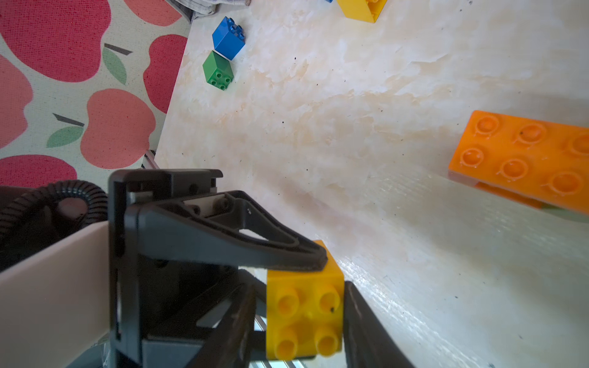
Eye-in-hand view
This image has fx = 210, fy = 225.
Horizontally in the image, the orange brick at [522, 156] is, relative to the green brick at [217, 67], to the right.
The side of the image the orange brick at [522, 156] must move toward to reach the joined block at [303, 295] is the left.
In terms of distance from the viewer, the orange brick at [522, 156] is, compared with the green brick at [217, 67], closer.
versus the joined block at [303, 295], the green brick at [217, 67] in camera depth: farther
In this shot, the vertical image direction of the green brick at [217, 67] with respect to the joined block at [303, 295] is up.
